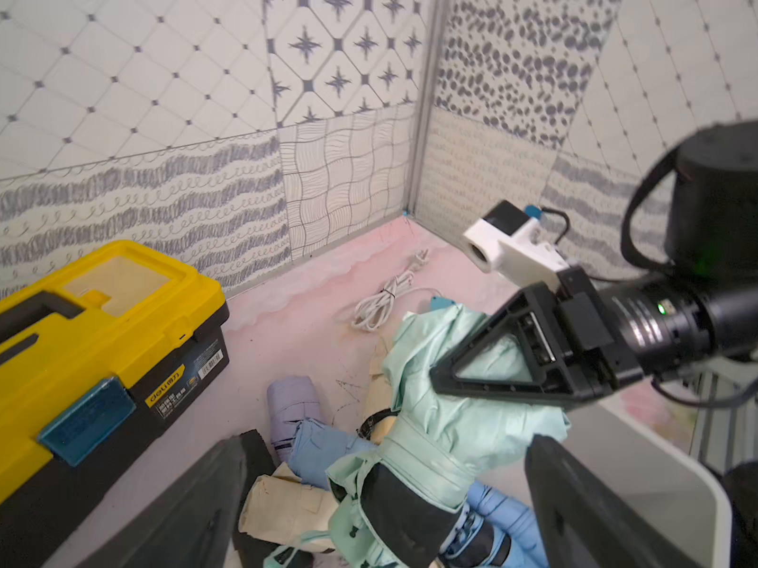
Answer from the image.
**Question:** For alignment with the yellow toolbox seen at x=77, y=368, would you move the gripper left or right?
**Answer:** left

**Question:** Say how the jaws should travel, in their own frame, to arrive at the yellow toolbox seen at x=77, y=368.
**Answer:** 11.2 inches left / 4.6 inches down / 6.5 inches forward

